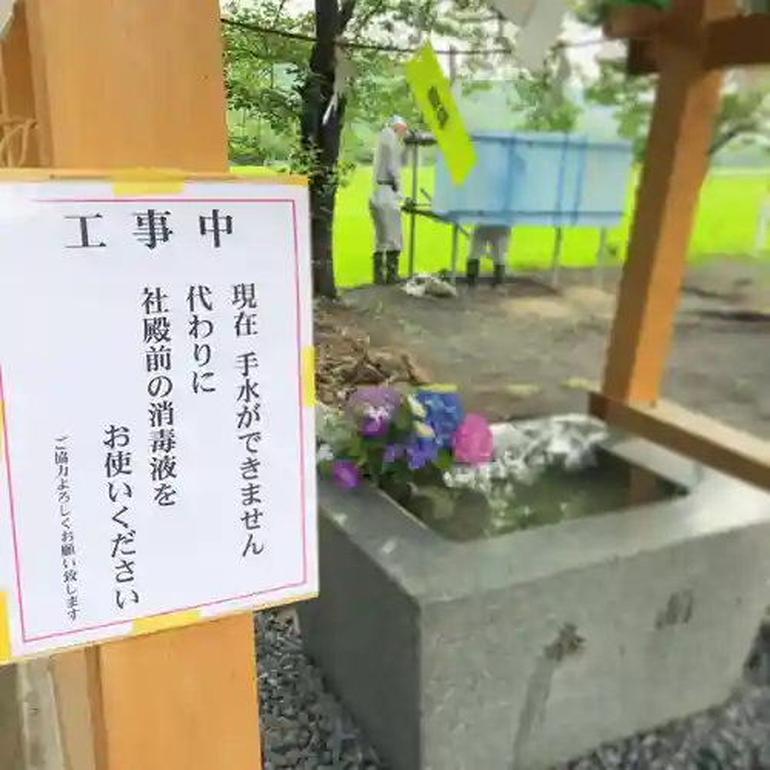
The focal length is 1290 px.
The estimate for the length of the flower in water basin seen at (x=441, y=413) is 0.5 ft.
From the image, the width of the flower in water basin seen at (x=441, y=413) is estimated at 0.3 ft.
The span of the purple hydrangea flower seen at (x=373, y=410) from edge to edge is 0.4 ft.
